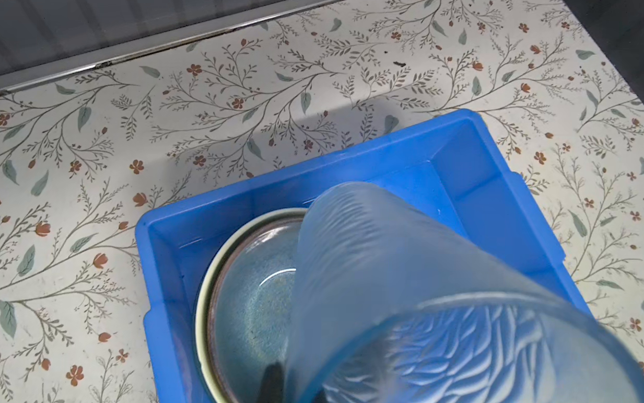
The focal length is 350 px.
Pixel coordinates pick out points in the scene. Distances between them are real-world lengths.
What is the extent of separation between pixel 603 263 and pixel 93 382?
59.7 cm

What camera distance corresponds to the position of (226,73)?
0.46 meters

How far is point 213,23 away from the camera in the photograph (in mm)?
486

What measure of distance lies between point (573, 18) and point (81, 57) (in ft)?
2.47

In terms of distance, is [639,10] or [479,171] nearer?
[479,171]

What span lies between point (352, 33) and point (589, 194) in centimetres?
38.0

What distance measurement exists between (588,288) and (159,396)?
48.7cm

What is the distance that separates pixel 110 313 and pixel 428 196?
385 millimetres

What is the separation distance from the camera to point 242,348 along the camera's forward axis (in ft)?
0.92

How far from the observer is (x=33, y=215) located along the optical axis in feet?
1.20

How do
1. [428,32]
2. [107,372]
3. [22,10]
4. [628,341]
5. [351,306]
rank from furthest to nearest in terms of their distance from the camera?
[428,32] → [628,341] → [22,10] → [107,372] → [351,306]

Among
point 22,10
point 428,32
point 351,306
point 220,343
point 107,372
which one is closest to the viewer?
point 351,306

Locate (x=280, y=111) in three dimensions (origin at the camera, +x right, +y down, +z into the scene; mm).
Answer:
(-57, -112, 460)

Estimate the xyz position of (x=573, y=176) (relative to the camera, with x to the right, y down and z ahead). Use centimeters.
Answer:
(33.4, -3.2, 50.9)

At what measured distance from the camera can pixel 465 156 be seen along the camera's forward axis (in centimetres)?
41.3

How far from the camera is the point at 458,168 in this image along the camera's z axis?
16.90 inches

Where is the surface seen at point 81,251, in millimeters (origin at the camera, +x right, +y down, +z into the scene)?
(-266, 51, 366)

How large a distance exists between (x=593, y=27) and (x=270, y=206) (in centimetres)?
66.5

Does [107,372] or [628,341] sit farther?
[628,341]

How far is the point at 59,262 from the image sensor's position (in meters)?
0.36

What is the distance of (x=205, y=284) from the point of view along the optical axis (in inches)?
9.70

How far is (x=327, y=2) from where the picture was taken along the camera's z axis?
21.21 inches

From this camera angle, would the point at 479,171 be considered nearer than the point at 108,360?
No
